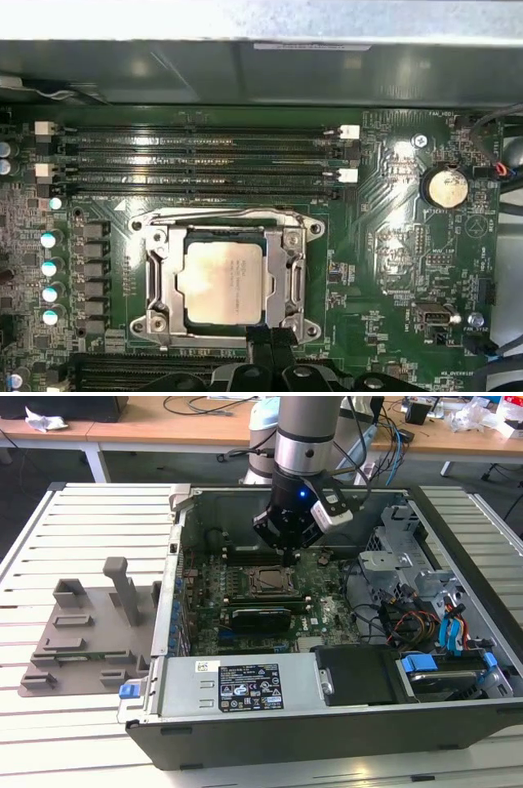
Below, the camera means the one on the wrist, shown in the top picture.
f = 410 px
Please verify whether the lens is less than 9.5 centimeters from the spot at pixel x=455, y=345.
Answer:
no
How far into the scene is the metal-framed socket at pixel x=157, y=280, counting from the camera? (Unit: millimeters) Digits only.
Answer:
215
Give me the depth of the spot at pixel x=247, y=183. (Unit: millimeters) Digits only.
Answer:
214
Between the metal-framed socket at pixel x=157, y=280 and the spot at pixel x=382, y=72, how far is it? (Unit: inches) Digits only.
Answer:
6.0
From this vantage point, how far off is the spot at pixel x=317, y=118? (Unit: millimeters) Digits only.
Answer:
211
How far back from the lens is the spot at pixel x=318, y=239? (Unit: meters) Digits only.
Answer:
0.220
